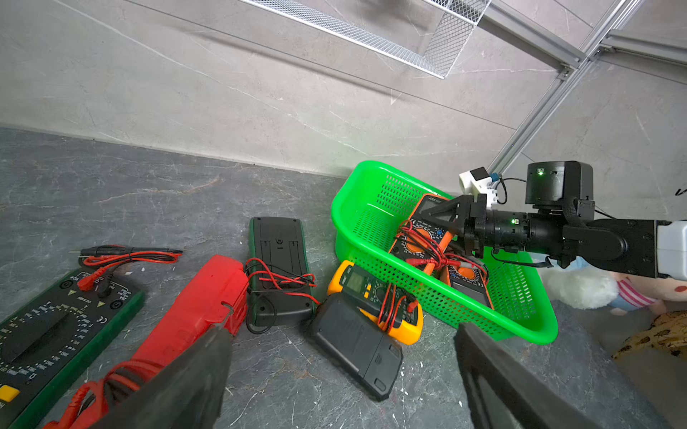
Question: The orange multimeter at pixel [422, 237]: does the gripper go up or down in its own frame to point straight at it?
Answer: Shift down.

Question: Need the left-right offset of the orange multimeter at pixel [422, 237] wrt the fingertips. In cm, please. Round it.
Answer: Looks like 14 centimetres right.

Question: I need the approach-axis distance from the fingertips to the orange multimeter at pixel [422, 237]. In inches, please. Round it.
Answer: 11 inches forward.

